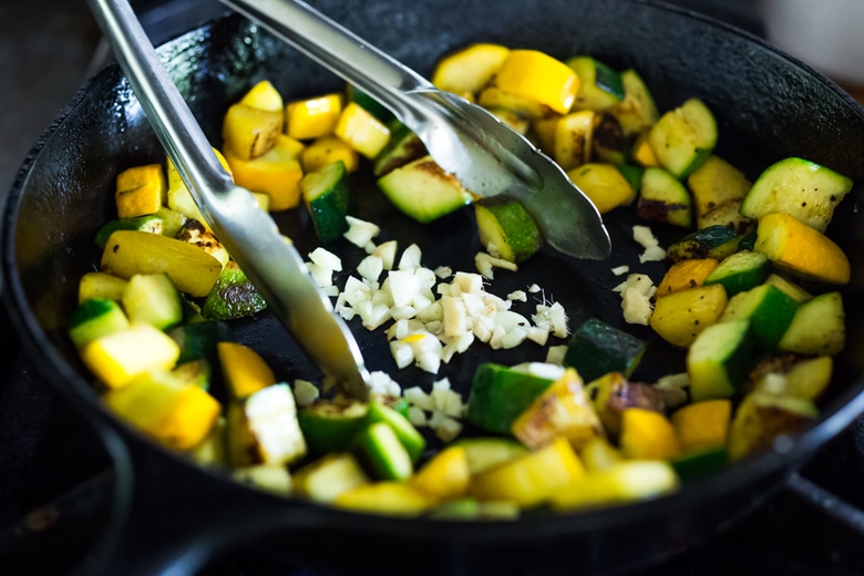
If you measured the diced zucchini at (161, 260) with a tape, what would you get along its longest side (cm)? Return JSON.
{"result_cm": 4.0}
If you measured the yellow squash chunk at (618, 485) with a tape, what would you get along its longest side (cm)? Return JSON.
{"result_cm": 3.5}
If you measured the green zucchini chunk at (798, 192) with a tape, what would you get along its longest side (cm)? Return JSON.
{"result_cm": 3.7}
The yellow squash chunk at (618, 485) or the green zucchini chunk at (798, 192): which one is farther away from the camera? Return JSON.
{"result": "green zucchini chunk"}
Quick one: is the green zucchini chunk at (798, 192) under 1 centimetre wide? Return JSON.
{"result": false}
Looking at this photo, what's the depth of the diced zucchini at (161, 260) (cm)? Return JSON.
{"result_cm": 44.6}
